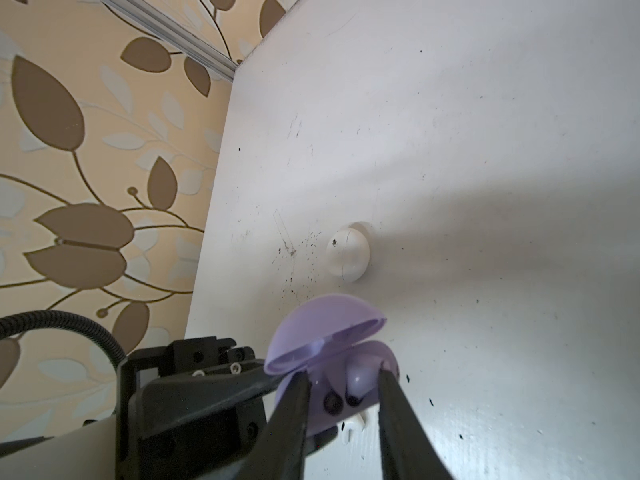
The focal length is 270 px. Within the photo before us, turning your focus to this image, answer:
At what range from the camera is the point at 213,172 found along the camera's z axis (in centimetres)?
70.8

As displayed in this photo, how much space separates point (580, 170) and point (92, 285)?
720 millimetres

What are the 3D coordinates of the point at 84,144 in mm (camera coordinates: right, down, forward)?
(-448, -173, 552)

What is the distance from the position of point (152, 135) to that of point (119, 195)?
0.467ft

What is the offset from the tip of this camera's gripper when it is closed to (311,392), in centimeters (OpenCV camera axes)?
(-1.0, 0.3, 0.3)

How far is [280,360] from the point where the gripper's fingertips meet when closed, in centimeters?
2.2

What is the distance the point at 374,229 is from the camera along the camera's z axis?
256mm

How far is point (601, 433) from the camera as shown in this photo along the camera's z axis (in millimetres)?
124

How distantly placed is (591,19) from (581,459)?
9.50 inches

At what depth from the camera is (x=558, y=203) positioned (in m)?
0.151

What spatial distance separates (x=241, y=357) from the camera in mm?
182

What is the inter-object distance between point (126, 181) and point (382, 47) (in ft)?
1.846

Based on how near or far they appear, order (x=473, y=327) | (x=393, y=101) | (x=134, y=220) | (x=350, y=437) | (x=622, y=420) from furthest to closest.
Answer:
(x=134, y=220) → (x=393, y=101) → (x=350, y=437) → (x=473, y=327) → (x=622, y=420)

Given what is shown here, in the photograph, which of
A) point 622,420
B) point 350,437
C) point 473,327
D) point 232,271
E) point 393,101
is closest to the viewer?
point 622,420

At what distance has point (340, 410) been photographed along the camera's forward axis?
0.099 meters

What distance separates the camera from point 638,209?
4.95 inches

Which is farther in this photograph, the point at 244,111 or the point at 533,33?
the point at 244,111

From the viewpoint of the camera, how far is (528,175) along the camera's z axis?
0.166m

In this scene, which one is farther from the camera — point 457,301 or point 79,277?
point 79,277

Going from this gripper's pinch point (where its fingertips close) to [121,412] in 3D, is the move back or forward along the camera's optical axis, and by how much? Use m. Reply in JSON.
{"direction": "forward", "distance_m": 0.050}

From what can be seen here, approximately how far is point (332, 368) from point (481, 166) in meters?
0.174

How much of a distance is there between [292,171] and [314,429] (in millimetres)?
330

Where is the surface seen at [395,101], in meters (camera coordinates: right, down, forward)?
(0.078, -0.133, 0.265)

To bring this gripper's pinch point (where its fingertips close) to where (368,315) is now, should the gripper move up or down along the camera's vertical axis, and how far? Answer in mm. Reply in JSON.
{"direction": "up", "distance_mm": 22}

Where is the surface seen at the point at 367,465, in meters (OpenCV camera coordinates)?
(0.039, 0.170, 0.219)

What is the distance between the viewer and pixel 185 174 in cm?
66.6

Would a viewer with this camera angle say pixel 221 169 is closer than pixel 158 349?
No
